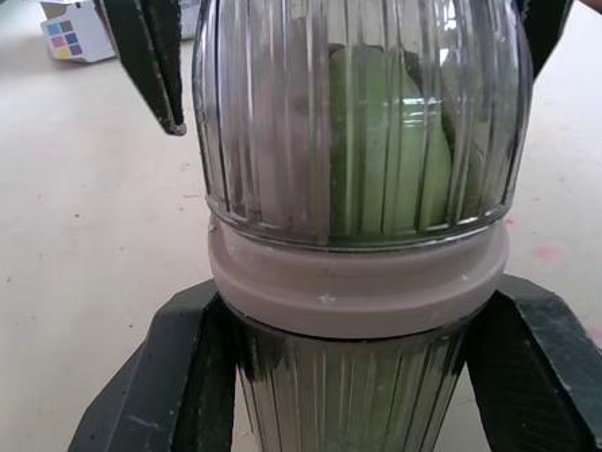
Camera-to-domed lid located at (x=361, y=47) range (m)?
0.059m.
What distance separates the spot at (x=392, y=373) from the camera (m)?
0.073m.
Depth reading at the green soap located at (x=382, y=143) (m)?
0.059m.
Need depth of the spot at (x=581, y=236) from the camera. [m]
0.183m.
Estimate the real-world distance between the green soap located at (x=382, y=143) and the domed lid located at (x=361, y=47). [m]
0.011m.
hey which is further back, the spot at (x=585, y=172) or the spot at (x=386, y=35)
The spot at (x=585, y=172).
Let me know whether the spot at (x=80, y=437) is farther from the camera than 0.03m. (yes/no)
Yes.
